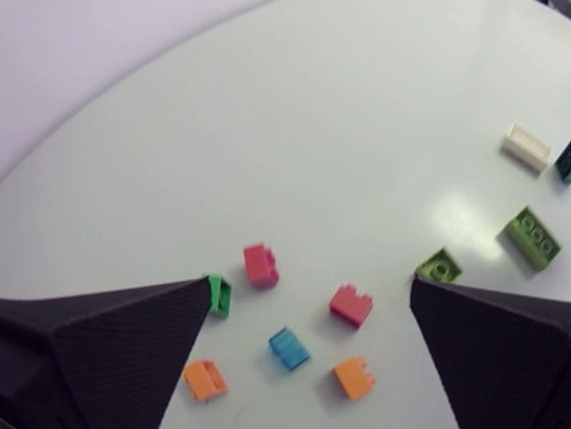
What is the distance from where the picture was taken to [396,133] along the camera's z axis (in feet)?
1.153

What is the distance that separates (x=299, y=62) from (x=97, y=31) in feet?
1.169

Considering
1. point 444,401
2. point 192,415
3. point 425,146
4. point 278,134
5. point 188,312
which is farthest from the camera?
point 278,134

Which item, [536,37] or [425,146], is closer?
[425,146]

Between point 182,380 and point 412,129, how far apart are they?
1.206ft

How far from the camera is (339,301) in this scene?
0.808 feet

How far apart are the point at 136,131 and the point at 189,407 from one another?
1.203 ft

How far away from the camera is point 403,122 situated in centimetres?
35.8

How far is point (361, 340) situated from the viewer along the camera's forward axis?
0.845 feet

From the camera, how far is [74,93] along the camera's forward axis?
18.38 inches

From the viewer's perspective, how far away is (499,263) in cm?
26.3

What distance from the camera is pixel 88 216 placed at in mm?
367

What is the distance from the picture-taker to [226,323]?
28.3 cm

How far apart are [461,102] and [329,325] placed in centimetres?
32.8

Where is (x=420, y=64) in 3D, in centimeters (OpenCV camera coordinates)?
(19.7, -22.1, 40.4)

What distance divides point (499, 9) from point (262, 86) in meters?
0.571

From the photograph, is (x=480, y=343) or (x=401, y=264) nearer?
(x=480, y=343)

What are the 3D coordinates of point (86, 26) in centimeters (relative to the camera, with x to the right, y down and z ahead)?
(-34.2, -30.8, 39.2)

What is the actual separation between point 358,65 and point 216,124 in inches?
8.59

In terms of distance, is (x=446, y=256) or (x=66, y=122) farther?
(x=66, y=122)

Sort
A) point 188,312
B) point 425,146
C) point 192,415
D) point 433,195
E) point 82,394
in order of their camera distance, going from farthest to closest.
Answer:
point 425,146
point 433,195
point 192,415
point 188,312
point 82,394

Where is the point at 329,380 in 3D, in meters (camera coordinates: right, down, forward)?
(0.035, 0.142, 0.246)

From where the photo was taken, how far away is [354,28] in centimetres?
46.7
